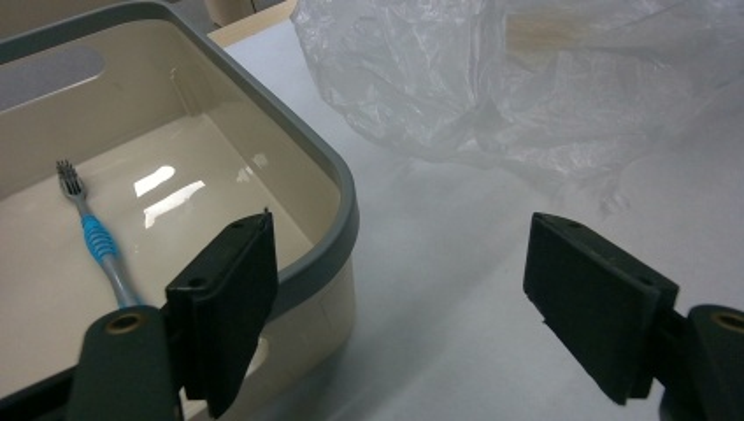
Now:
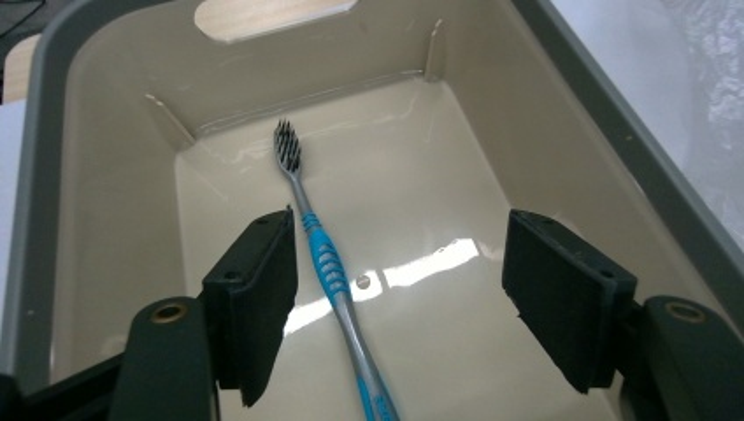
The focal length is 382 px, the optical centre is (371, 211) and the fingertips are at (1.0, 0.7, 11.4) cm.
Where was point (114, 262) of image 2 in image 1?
out of view
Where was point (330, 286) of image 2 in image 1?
[98, 252]
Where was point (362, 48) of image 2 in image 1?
[124, 101]
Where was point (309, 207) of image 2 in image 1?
[88, 212]
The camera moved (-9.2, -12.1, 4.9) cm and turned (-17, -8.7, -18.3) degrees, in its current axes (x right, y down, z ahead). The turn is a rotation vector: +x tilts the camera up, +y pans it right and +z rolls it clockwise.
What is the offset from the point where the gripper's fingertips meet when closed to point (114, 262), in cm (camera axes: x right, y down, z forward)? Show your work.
Match in image 1: out of view, so can't triangulate
Depth by eye ~ 15.0 cm
Right of the camera = (x - centre x) * depth / focal length = (114 - 371) * 15.0 / 382 = -10.1 cm
Down from the camera = (y - centre y) * depth / focal length = (262 - 211) * 15.0 / 382 = 2.0 cm
From the fingertips = (right, down, depth) - fingertips = (-10.1, 2.0, 15.0) - (1.0, 0.7, 11.4) = (-11.1, 1.3, 3.6) cm
Would closing now pinch that exact spot? no
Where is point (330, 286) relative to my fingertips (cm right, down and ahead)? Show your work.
Match in image 1: (98, 252)
Lens distortion: small
Without the rotation = (98, 252) rotated by (17, 8.7, 18.3) degrees = (186, 65)
Shift in y = 65 - 286 = -221 px
Pixels from centre = 65 - 211 = -146 px
Depth = (focal length * move down - pixels from centre * move ahead) / shift = (382 * (-12.1) - (-146) * 4.9) / (-221) = (-4622.2 - (-715.4)) / (-221) = -3906.8 / (-221) = 17.7 cm
Right of the camera = (x - centre x) * depth / focal length = (330 - 371) * 17.7 / 382 = -1.9 cm
Down from the camera = (y - centre y) * depth / focal length = (286 - 211) * 17.7 / 382 = 3.5 cm
From the fingertips = (right, down, depth) - fingertips = (-1.9, 3.5, 17.7) - (1.0, 0.7, 11.4) = (-2.9, 2.8, 6.3) cm
Would closing now pinch that exact spot? no
